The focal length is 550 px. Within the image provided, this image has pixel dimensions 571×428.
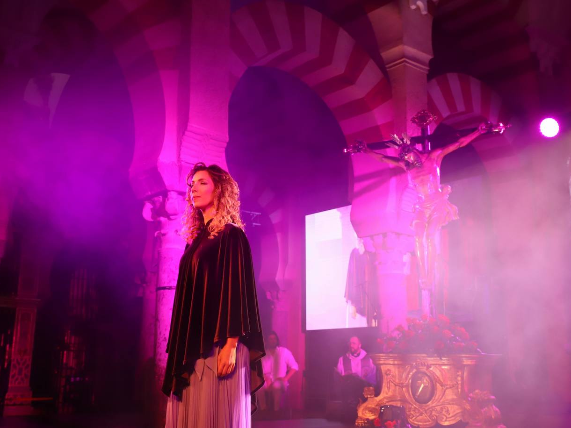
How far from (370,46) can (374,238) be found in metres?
2.57

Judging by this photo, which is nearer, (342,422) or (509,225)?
(342,422)

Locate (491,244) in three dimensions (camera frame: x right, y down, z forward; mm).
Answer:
(3423, 501, 9173)

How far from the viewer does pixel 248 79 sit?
30.5 feet

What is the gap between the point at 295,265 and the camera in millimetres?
10536

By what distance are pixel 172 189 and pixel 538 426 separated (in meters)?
4.19

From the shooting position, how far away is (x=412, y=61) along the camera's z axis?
7038mm

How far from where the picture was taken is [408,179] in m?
6.61

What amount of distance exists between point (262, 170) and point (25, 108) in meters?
4.41

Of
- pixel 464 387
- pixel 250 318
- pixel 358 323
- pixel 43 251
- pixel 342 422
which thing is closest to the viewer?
pixel 250 318

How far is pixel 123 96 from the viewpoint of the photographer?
27.9ft

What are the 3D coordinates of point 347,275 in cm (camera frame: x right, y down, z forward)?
(107, 107, 949)

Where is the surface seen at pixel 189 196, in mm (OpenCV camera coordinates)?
(-443, -79, 2528)

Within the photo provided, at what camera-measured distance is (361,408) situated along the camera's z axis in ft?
17.1

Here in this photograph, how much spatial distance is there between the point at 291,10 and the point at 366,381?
4308 mm

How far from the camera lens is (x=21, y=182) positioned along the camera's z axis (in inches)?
311

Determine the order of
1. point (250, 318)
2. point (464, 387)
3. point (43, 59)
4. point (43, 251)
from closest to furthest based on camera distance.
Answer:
point (250, 318) < point (464, 387) < point (43, 59) < point (43, 251)

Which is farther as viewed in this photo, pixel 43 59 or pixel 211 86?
pixel 43 59

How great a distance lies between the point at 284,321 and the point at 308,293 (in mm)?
718

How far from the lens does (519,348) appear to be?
8.28 metres

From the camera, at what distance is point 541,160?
8.55m

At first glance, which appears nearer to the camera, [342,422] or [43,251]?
[342,422]

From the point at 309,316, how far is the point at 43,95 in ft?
19.7
